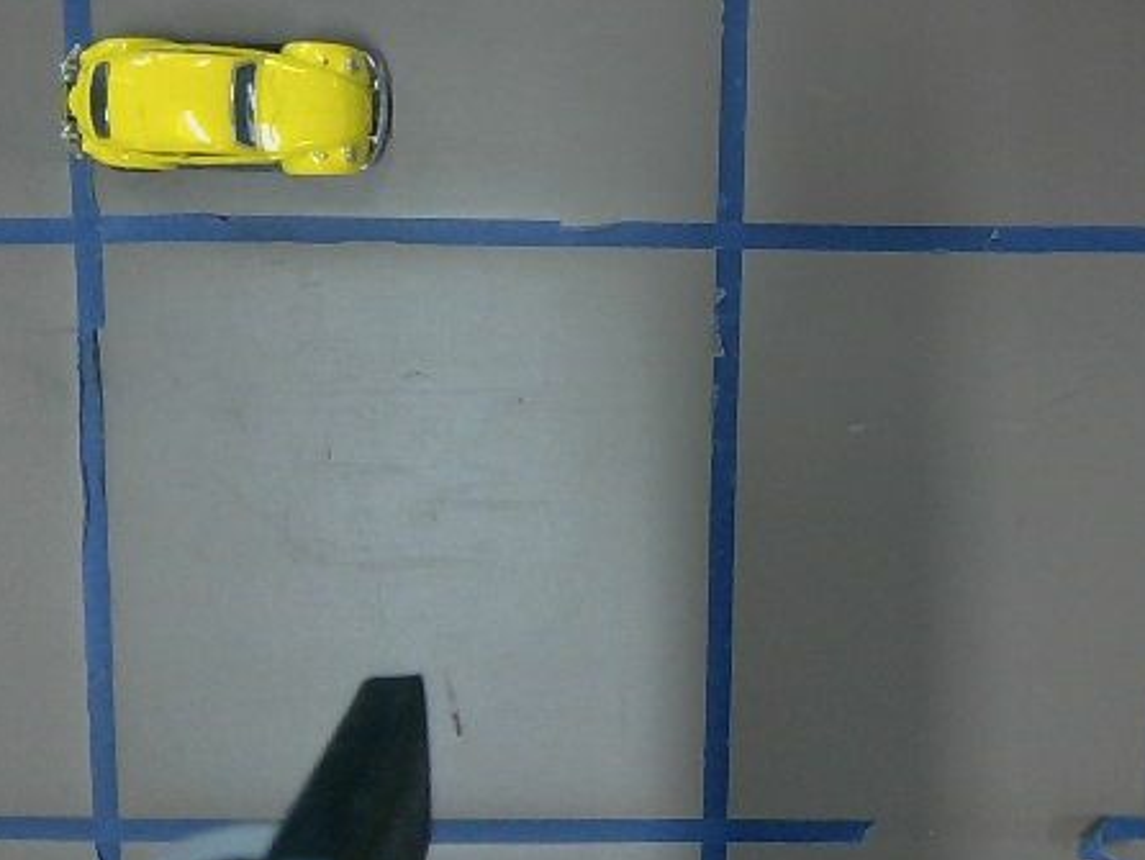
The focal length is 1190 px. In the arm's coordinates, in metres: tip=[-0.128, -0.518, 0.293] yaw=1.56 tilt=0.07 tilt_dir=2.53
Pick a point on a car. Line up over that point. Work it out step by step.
Car: pixel (150, 106)
Going straight down, the gripper lands at: (698, 383)
Offset right in the picture ≈ -0.189 m
Offset up in the picture ≈ 0.107 m
Picture right, in the arm's axes = (cos(yaw), sin(yaw)) = (cos(1.56), sin(1.56)) = (0.011, 1.000)
Picture up, in the arm's axes = (-sin(yaw), cos(yaw)) = (-1.000, 0.011)
Move = offset right × picture right + offset up × picture up = -0.189 × (0.011, 1.000) + 0.107 × (-1.000, 0.011) = (-0.109, -0.188) m
New position = tip + move = (-0.128, -0.518) + (-0.109, -0.188) = (-0.237, -0.706) m
Distance to move = √((-0.109)² + (-0.188)²) = 0.217 m
Lined up already (within 0.02 m)? 0.217 ≥ 0.02, so no
